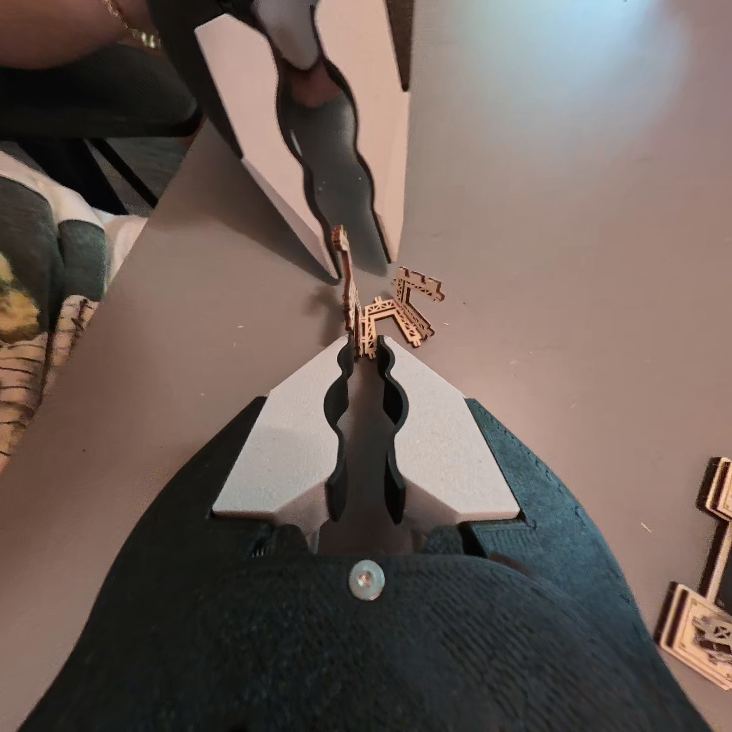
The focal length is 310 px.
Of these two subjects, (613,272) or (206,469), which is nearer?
(206,469)

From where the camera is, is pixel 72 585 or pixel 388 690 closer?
pixel 388 690

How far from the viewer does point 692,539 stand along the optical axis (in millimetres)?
130

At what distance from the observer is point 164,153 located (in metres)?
1.118

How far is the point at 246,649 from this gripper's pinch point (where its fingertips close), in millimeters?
124

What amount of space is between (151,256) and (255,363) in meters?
0.087

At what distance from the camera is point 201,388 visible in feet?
0.488

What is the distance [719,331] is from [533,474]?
17.0 cm

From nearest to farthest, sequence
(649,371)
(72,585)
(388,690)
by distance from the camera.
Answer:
(388,690)
(72,585)
(649,371)

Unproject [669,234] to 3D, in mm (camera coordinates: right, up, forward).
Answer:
(170, 74, 172)

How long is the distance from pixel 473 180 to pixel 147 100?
27.3 cm

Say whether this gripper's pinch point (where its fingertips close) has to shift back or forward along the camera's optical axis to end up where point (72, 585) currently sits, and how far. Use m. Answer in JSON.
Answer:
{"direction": "back", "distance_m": 0.027}

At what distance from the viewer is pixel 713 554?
0.419 ft

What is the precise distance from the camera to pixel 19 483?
13.7 cm

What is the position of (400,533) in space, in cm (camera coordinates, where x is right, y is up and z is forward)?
(1.5, -7.2, 13.1)

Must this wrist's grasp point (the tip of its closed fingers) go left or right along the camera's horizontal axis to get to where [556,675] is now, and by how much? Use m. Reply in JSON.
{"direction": "right", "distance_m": 0.025}

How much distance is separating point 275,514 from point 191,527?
0.052ft

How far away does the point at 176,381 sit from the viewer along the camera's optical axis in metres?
0.149

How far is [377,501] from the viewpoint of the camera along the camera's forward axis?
135mm

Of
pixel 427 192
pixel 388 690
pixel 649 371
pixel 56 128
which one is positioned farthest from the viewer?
pixel 56 128

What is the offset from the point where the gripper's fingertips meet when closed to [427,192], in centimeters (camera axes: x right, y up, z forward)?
(3.6, 8.8, 2.8)

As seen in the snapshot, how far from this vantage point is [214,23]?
11.1 cm

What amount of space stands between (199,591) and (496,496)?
0.190ft

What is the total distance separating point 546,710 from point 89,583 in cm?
16.8

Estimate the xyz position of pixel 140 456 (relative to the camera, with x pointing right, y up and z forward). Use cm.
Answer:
(-10.3, -4.1, 14.0)

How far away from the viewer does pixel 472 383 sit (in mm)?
149

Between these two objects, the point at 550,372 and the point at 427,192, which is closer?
the point at 550,372
